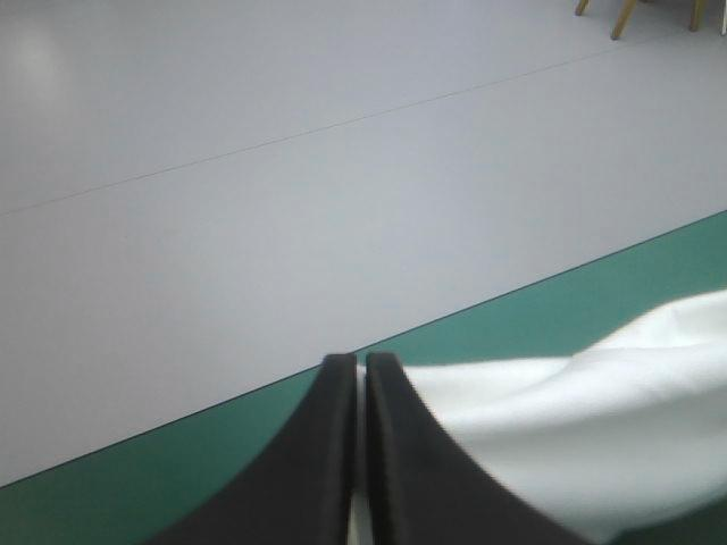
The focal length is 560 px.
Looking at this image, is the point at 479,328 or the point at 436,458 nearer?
the point at 436,458

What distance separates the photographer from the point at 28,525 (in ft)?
1.50

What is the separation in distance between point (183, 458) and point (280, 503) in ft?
1.57

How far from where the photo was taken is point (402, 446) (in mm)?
82

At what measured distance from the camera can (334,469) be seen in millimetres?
76

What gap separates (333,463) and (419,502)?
15 mm

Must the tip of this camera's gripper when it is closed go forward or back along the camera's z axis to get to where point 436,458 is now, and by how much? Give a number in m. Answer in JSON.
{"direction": "back", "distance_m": 0.040}

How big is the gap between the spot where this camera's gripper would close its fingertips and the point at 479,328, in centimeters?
48.3

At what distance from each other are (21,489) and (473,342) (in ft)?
1.40

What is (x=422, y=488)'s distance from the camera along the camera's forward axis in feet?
0.23

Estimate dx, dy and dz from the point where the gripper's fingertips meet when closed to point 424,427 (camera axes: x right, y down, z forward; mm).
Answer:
(9, -2, -29)

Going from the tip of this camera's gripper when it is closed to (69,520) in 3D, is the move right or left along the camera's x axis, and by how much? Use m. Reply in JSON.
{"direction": "left", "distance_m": 0.235}

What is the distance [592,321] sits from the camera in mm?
583

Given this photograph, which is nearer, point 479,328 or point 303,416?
point 303,416

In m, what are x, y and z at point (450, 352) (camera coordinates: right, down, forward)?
(0.091, 0.108, 0.563)

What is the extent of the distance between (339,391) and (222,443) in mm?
446

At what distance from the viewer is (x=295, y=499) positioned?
67 mm

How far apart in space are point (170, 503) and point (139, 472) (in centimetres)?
4.3

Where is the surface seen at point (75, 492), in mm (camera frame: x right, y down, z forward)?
(-237, 208, 475)

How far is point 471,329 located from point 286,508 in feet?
1.76

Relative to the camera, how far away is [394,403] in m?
0.10

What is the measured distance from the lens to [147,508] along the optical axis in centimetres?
46.3

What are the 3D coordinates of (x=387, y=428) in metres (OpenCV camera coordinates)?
(0.005, 0.029, 0.089)

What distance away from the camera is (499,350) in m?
0.56

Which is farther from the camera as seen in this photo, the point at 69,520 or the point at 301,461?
the point at 69,520
